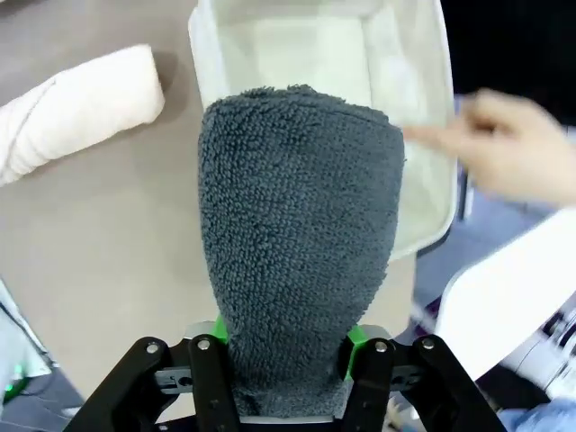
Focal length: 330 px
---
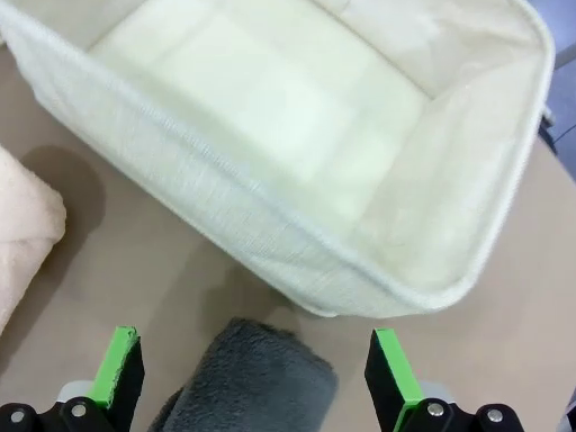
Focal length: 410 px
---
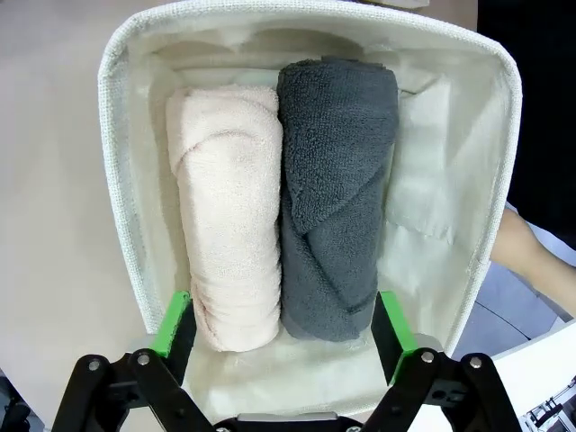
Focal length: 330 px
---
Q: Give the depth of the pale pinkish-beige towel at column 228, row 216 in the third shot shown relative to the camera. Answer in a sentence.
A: The pale pinkish-beige towel at column 228, row 216 in the third shot shown sits about 190 millimeters away.
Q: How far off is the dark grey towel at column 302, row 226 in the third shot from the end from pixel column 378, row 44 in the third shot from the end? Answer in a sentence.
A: That's roughly 340 millimeters.
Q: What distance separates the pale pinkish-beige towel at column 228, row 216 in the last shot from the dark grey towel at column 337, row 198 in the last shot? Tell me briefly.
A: Looks like 67 millimeters.
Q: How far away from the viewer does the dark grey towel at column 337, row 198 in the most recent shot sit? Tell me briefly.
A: Estimated at 201 millimeters.
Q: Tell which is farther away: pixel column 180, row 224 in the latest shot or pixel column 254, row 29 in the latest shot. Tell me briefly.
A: Pixel column 180, row 224 in the latest shot.
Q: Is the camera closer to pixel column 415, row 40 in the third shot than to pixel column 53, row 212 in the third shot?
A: Yep
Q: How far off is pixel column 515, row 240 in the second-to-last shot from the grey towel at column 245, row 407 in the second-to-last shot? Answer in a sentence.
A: I get 279 millimeters.
